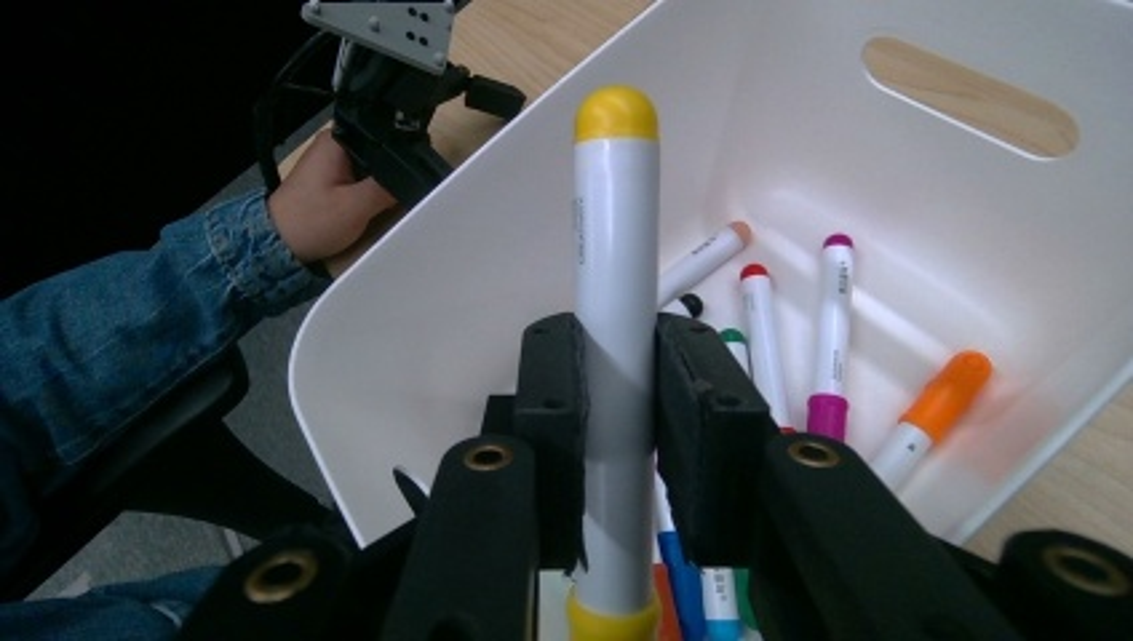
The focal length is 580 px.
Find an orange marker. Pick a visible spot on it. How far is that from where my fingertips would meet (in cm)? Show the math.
Where the fingertips would meet: pixel (611, 354), depth ≈ 11.2 cm
Orange marker: pixel (949, 393), depth ≈ 25.2 cm
Forward = object depth - fingertip depth = 25.2 - 11.2 = 14.0 cm
Right of the fingertips ≈ 15.9 cm
Down from the fingertips ≈ 2.6 cm
Distance = sqrt(forward^2 + right^2 + down^2) = sqrt(14.0^2 + 15.9^2 + 2.6^2) = 21.3 cm
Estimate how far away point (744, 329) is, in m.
0.302
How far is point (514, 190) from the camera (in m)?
0.231
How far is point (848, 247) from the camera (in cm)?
29.2
